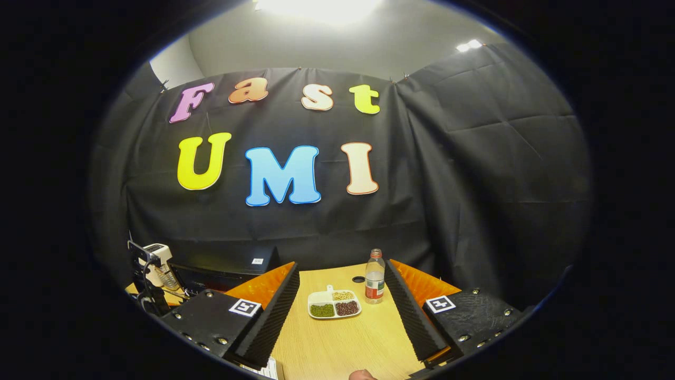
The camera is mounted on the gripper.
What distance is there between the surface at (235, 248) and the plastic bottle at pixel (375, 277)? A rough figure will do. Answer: approx. 17 inches
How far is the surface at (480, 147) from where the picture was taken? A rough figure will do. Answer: approx. 22 inches
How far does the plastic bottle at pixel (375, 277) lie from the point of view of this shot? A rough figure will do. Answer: approx. 15 inches
